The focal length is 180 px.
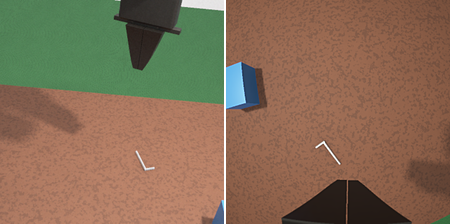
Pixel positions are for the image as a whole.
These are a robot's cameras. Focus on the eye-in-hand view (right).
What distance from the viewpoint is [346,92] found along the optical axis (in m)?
0.304

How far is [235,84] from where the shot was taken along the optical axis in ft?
0.855

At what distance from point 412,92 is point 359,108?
98mm

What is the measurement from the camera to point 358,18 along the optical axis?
0.303 m

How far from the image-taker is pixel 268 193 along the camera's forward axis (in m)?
0.312

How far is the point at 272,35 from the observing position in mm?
309

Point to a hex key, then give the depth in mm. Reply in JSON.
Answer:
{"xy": [329, 150], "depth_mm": 303}

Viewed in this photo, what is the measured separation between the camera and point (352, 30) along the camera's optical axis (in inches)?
11.94

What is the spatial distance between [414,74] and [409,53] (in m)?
0.041

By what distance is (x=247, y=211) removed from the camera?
315 mm

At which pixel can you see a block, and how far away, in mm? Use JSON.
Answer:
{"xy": [239, 86], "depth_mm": 260}

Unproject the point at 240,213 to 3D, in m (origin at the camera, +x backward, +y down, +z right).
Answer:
(-0.315, 0.218, -0.218)

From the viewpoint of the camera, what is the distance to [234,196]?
1.035 feet

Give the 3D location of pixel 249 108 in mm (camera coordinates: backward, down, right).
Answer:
(-312, -6, -166)

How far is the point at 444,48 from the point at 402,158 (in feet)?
0.755
